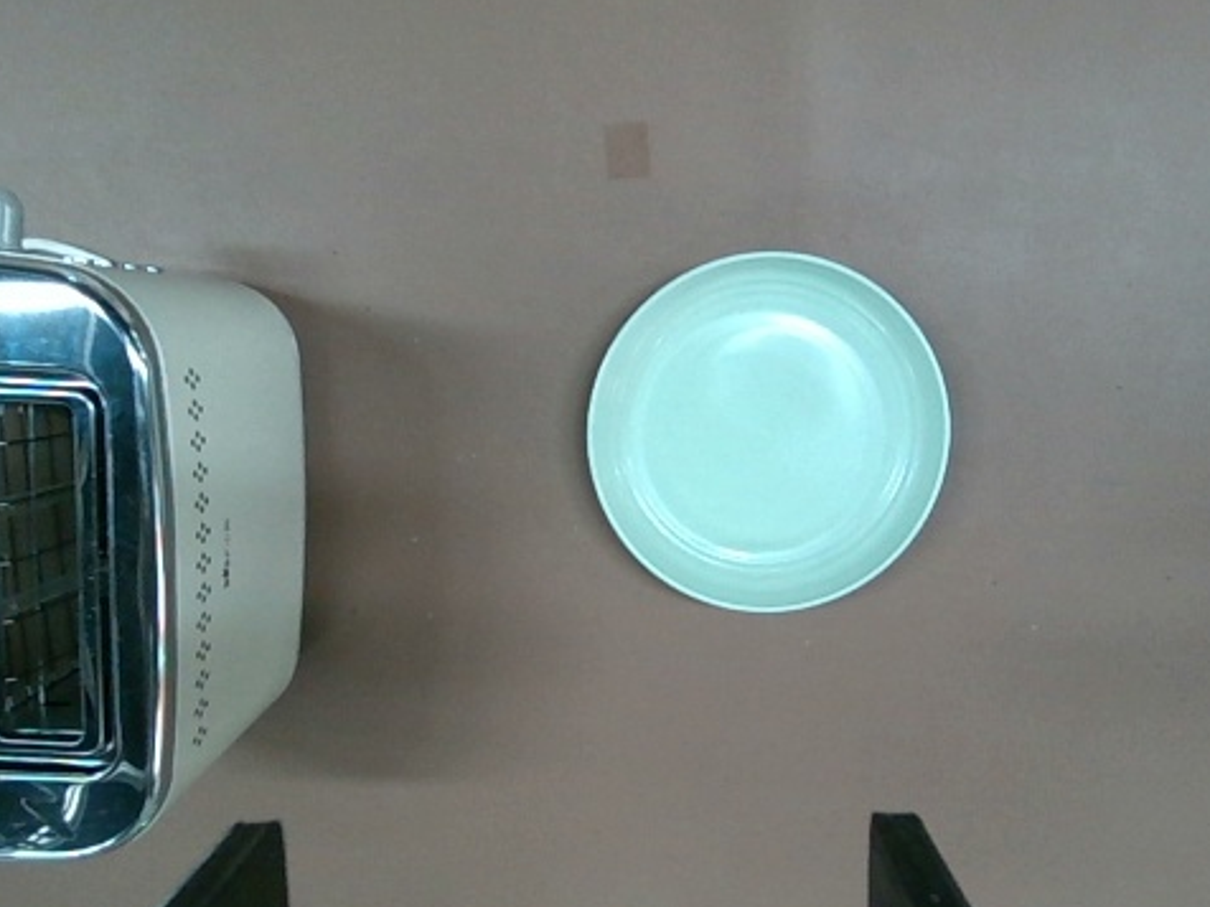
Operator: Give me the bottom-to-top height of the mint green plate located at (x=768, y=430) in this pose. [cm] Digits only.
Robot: 1.9
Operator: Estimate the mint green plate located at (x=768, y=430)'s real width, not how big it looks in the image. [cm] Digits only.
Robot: 20.0
